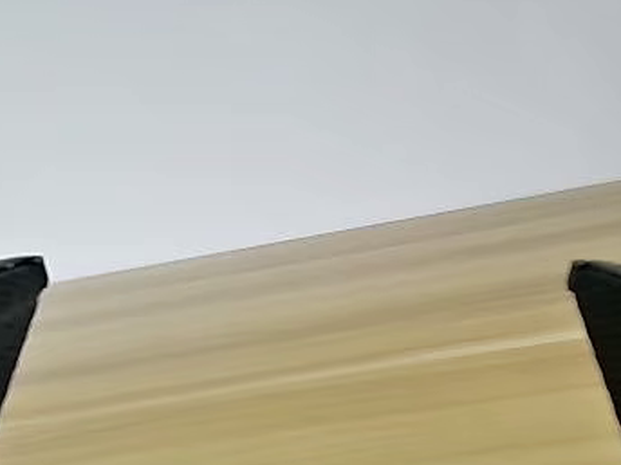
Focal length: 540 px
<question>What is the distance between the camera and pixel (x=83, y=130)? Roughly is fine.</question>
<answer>Approx. 56 cm.</answer>
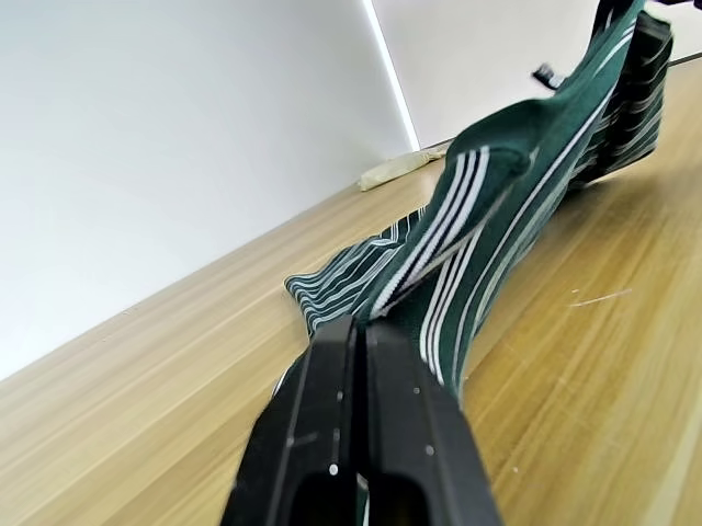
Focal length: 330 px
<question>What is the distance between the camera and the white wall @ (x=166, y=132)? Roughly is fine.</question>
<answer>Approx. 66 cm.</answer>
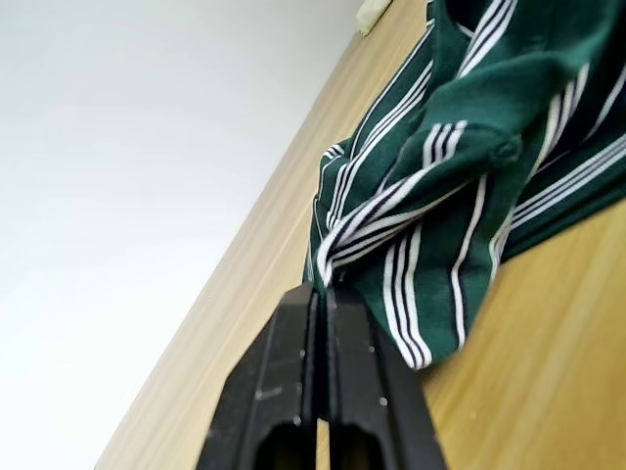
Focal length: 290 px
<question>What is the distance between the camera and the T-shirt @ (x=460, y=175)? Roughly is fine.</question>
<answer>Approx. 9 cm.</answer>
